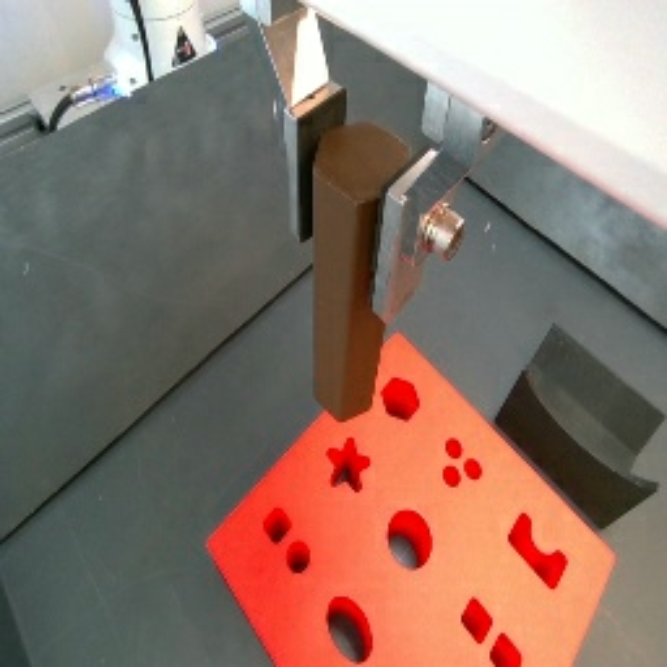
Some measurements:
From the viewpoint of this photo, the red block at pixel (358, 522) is 32.2 centimeters away.
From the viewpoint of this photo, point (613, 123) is 6.1 centimeters away.
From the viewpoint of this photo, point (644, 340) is 47.9 centimeters away.
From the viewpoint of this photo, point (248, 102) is 45.0 centimeters away.
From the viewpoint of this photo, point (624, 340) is 47.7 centimeters away.
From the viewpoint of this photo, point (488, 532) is 32.1 centimeters away.
